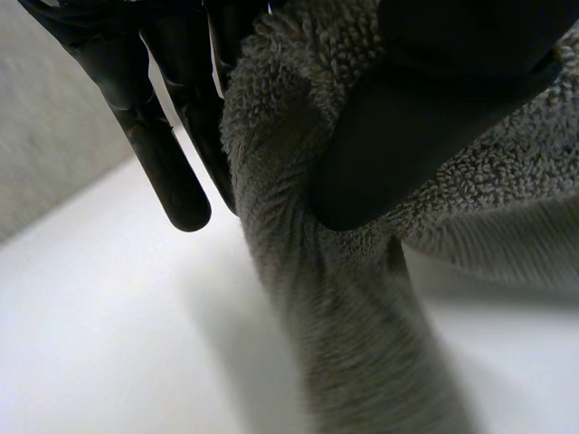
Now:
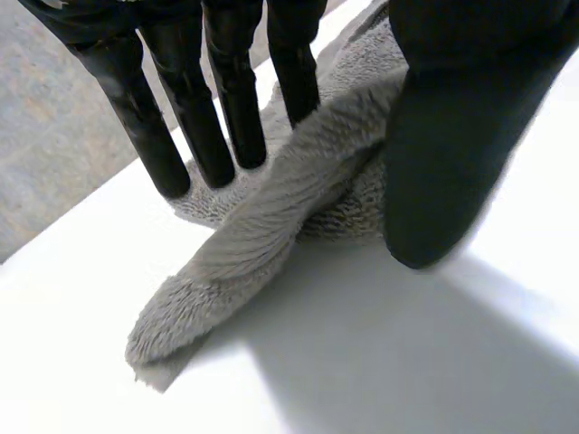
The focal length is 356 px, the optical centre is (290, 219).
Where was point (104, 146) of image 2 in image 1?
[16, 195]
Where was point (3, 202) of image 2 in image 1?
out of view
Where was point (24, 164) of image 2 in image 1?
out of view
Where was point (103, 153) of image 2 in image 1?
[15, 202]
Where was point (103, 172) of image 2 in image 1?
[14, 224]
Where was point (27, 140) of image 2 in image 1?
out of view
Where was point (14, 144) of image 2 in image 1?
out of view
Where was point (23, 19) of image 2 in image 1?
out of view
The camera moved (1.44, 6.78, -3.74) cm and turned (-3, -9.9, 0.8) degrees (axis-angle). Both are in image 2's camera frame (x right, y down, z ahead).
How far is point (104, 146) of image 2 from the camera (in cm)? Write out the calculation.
In image 1: (16, 195)
Lens distortion: small
With the camera's turn undone = (16, 195) rotated by (3, 9.9, -0.8) degrees = (102, 183)
Disparity in y = 183 - 146 = 37 px
Pixels from centre = 183 - 219 = -36 px
Depth = (focal length * move down - pixels from centre * move ahead) / disparity = (356 * 6.78 - (-36) * (-3.74)) / 37 = (2413.68 - 134.64) / 37 = 2279.04 / 37 = 61.6 cm
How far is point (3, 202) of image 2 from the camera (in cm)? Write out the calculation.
In image 1: out of view, so can't triangulate
Depth by eye ~ 58.5 cm
